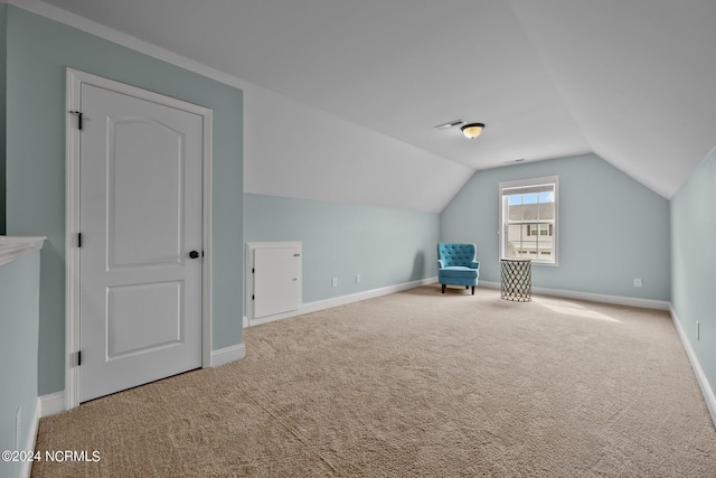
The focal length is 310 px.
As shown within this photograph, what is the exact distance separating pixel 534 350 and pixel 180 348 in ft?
10.2

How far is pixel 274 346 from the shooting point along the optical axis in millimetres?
3123

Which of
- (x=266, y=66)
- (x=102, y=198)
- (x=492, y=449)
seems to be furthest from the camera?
(x=266, y=66)

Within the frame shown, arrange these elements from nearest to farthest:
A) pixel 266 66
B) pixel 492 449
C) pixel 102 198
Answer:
1. pixel 492 449
2. pixel 102 198
3. pixel 266 66

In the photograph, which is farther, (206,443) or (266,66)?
(266,66)

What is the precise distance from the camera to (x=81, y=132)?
204 cm

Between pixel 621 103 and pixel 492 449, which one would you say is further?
pixel 621 103

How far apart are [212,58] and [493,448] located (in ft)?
10.6

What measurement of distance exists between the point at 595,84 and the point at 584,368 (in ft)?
7.27

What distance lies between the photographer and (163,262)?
2391 mm

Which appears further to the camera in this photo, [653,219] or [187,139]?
[653,219]

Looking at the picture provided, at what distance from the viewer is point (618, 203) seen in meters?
4.98

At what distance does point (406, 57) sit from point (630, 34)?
1405 millimetres

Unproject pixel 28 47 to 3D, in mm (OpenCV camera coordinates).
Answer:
(-1950, -1132, 1863)

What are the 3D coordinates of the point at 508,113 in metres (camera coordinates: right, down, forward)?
(1.70, -1.42, 3.56)

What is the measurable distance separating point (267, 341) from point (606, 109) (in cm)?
377

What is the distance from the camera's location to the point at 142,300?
2.29 metres

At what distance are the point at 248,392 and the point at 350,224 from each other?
333 cm

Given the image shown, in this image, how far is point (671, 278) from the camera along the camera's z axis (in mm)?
4418

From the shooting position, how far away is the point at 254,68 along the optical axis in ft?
8.72

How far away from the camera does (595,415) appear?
191cm

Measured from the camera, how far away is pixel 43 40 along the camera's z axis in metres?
1.91

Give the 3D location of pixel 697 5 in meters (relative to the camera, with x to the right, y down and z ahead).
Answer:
(1.11, -0.76, 1.03)
